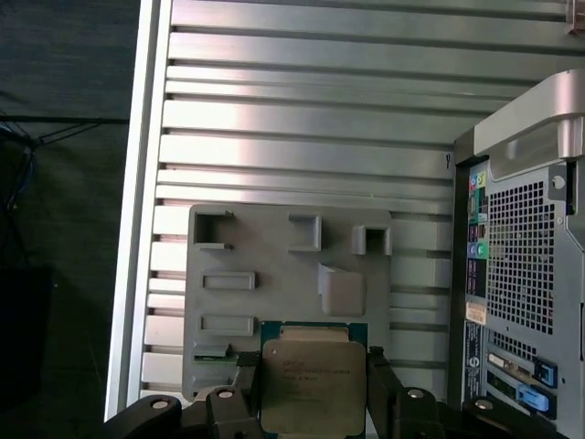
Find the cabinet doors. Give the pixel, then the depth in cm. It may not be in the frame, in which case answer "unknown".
unknown
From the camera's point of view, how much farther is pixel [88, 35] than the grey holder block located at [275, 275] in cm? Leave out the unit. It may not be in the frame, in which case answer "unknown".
93.9
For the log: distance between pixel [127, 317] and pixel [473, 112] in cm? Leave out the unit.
44.6
